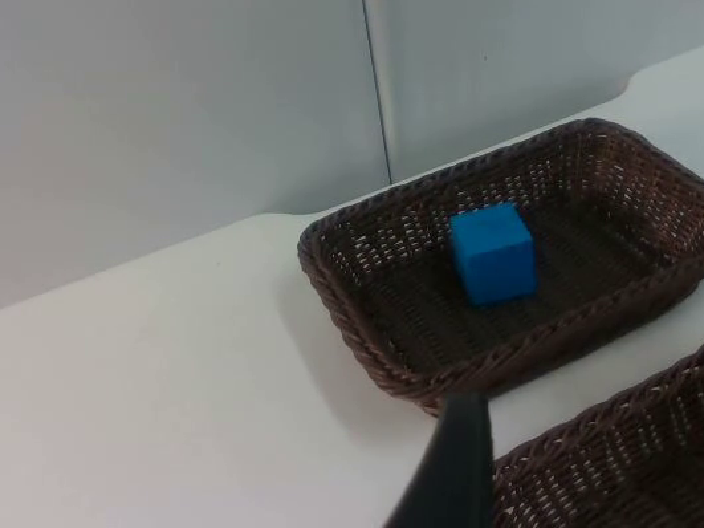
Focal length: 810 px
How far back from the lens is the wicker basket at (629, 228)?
The depth is 0.65 m.

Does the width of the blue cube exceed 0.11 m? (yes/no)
no

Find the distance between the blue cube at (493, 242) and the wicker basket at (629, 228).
It comes to 0.14 m.

